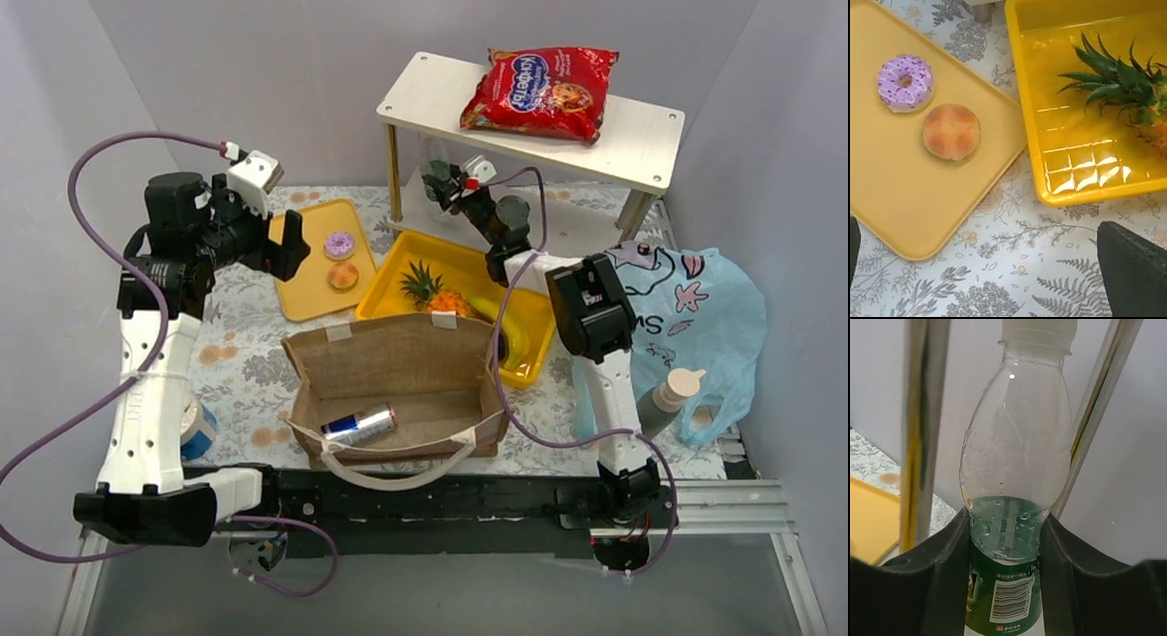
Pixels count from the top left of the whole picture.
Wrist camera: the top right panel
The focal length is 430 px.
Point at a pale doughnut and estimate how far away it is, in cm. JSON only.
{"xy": [950, 134], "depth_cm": 47.3}
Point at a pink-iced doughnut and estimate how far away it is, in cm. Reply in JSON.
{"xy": [903, 83], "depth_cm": 50.6}
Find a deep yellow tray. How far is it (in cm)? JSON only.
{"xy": [1076, 181], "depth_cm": 48.7}
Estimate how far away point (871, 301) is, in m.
0.475
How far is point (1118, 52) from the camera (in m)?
0.521
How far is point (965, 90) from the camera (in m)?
0.522
